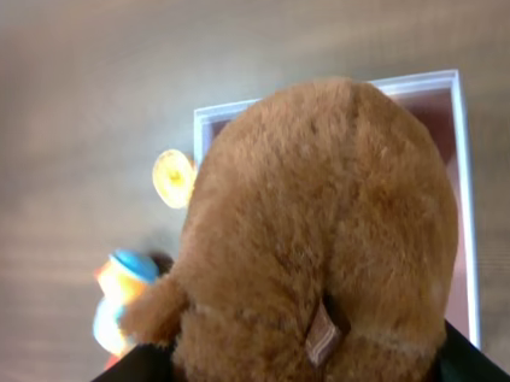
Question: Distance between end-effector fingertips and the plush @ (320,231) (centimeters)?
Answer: 3.2 centimeters

